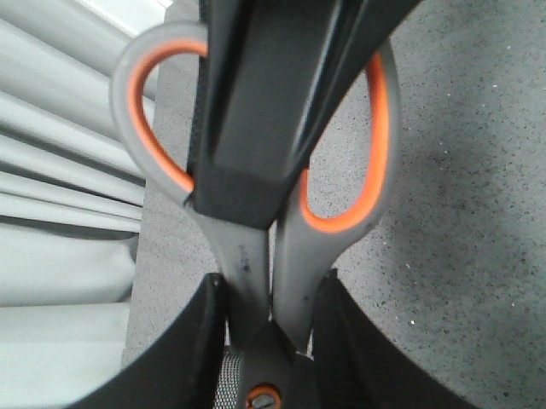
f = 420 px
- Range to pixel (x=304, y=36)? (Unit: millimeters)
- 85 millimeters
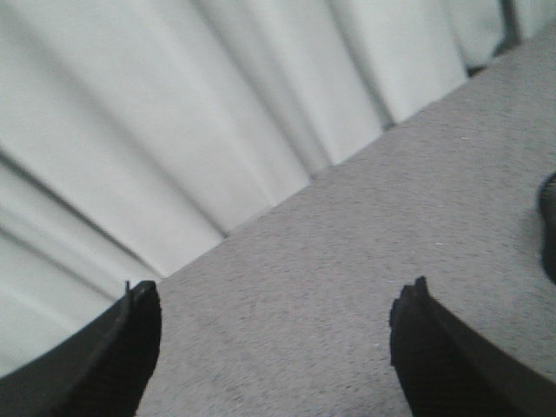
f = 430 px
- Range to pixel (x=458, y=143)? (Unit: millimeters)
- 578 millimeters
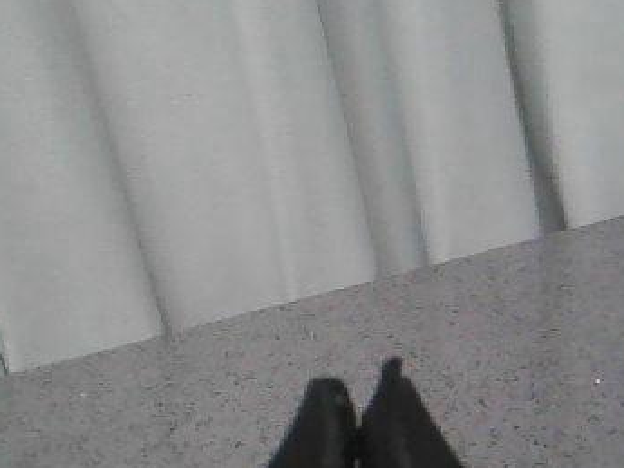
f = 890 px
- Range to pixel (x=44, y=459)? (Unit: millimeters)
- 512 millimeters
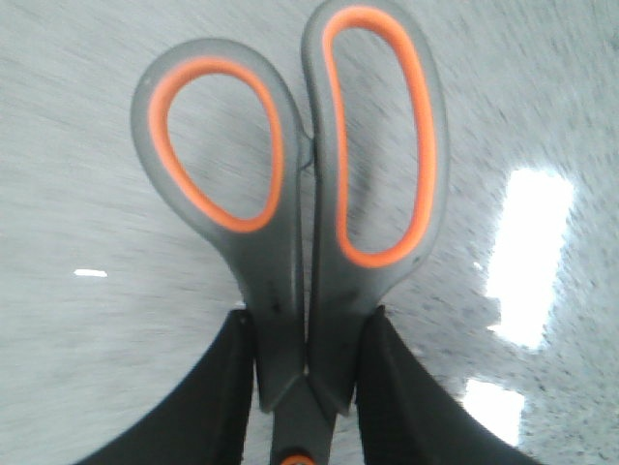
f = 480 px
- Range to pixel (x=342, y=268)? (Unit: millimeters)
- 104 millimeters
